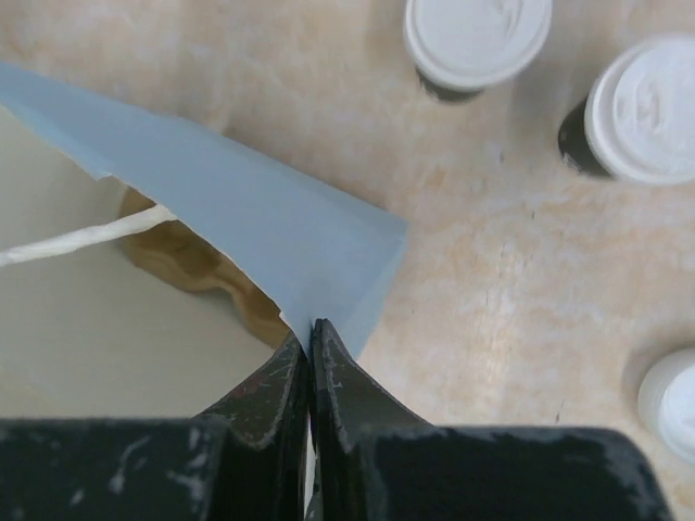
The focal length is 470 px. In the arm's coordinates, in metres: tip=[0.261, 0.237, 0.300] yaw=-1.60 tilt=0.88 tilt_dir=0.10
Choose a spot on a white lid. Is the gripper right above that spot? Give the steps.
White lid: pixel (472, 38)
Spot straight below the gripper: (361, 285)
Error right in the picture ≈ 0.074 m
Error up in the picture ≈ 0.161 m
Picture right, in the arm's axes = (cos(yaw), sin(yaw)) = (cos(-1.60), sin(-1.60)) = (-0.029, -1.000)
Picture up, in the arm's axes = (-sin(yaw), cos(yaw)) = (1.000, -0.029)
Move = error right × picture right + error up × picture up = 0.074 × (-0.029, -1.000) + 0.161 × (1.000, -0.029) = (0.159, -0.079) m
Goal = tip + move = (0.261, 0.237) + (0.159, -0.079) = (0.420, 0.158) m
Length of the move = √(0.159² + (-0.079)²) = 0.178 m
Lined up (within 0.02 m)? 0.178 ≥ 0.02, so no
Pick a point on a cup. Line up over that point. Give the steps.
Cup: pixel (655, 127)
Spot straight below the gripper: (361, 285)
Error right in the picture ≈ 0.183 m
Error up in the picture ≈ 0.104 m
Picture right, in the arm's axes = (cos(yaw), sin(yaw)) = (cos(-1.60), sin(-1.60)) = (-0.029, -1.000)
Picture up, in the arm's axes = (-sin(yaw), cos(yaw)) = (1.000, -0.029)
Move = error right × picture right + error up × picture up = 0.183 × (-0.029, -1.000) + 0.104 × (1.000, -0.029) = (0.099, -0.186) m
Goal = tip + move = (0.261, 0.237) + (0.099, -0.186) = (0.360, 0.051) m
Length of the move = √(0.099² + (-0.186)²) = 0.211 m
Lined up before the move (within 0.02 m)? 0.211 ≥ 0.02, so no
